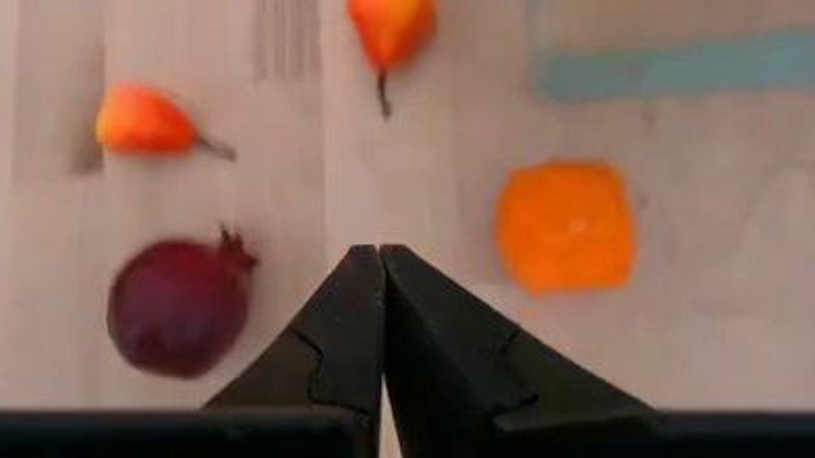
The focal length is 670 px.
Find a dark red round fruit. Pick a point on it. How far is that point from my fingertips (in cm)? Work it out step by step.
Where the fingertips would meet: at (374, 271), depth ≈ 10.9 cm
Dark red round fruit: at (179, 284), depth ≈ 21.0 cm
Ahead = object depth − fingertip depth = 21.0 − 10.9 = 10.1 cm
Right of the fingertips ≈ -5.1 cm
Down from the fingertips ≈ 2.1 cm
Distance = √(ahead² + right² + down²) = √(10.1² + (-5.1)² + 2.1²) = 11.5 cm
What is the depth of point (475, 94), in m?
0.225
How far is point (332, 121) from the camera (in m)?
0.240
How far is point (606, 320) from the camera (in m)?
0.204
